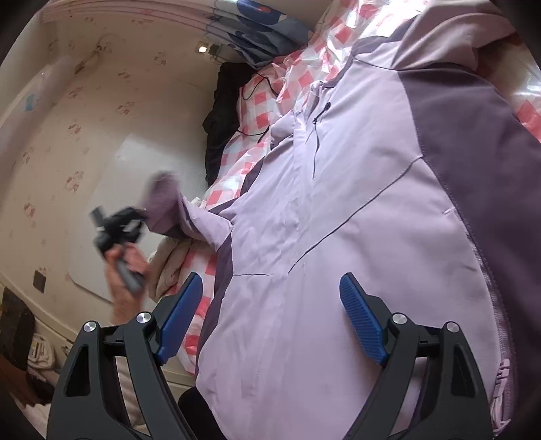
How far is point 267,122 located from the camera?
0.79 m

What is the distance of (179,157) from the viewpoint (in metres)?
1.08

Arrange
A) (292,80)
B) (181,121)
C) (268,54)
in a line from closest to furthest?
1. (292,80)
2. (268,54)
3. (181,121)

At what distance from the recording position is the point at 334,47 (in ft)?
1.63

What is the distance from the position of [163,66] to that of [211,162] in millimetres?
972

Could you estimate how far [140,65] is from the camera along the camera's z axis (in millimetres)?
1059

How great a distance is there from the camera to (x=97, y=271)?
79.1 centimetres

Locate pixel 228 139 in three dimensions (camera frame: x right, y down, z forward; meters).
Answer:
(-0.197, -0.390, 0.970)

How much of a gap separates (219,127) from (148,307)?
97.5cm

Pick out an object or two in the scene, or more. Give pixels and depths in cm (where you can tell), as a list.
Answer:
- blue patterned cloth (257, 30)
- black garment (223, 112): 94.6 cm
- red-and-white checked cover (260, 97): 81.5 cm

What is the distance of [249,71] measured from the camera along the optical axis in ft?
3.18

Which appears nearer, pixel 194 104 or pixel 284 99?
pixel 284 99

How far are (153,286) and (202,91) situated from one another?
4.308ft

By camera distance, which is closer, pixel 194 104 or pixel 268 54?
pixel 268 54

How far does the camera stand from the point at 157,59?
102.2 centimetres

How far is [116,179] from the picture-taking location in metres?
0.91

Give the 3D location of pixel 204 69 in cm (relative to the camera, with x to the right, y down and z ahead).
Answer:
(-43.0, -101.0, 110.1)

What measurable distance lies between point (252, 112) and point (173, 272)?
721mm
